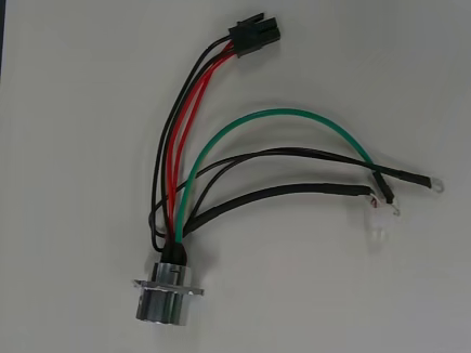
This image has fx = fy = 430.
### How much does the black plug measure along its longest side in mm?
25 millimetres

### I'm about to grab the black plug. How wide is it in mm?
17 millimetres

